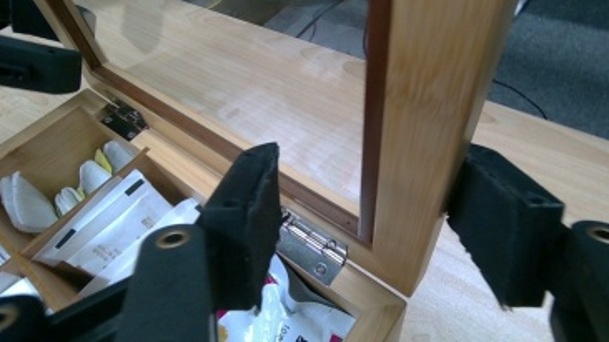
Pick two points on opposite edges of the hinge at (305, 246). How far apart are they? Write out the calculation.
Real size ~ 1.6 cm
Endpoints: (296, 262), (317, 229)
Apparent size = sqrt((317 - 296)**2 + (262 - 229)**2) = 39 px
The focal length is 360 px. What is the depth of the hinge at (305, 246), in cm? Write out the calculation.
Depth = focal length * real size / apparent size = 360 * 1.6 / 39 = 14.8 cm
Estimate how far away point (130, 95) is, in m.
0.196
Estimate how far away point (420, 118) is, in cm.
6.8
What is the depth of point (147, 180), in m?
0.193
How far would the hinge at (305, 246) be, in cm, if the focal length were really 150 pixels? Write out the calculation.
Depth = focal length * real size / apparent size = 150 * 1.6 / 39 = 6.2 cm
